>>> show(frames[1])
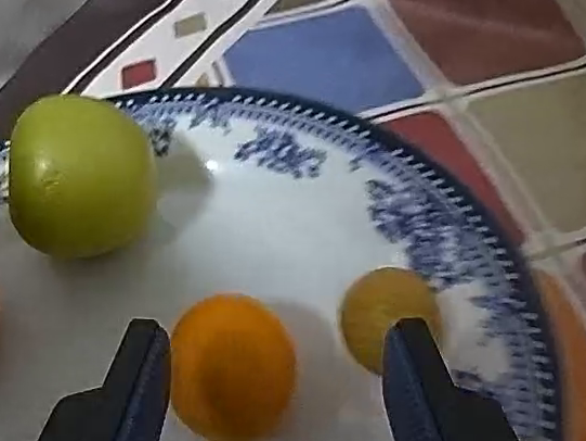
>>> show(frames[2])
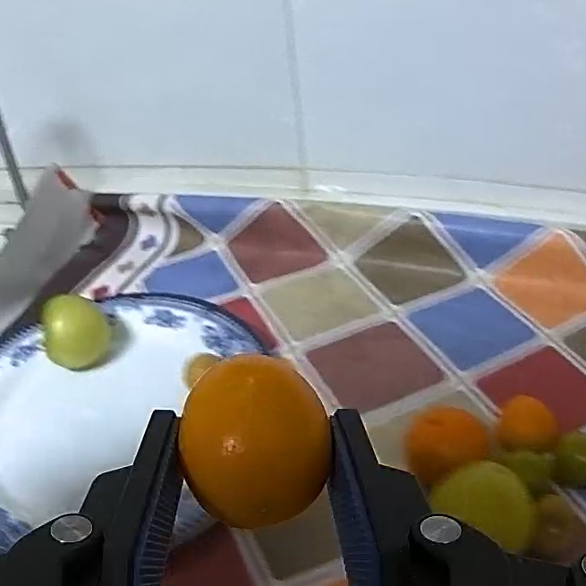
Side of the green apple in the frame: left.
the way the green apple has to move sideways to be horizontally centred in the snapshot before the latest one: right.
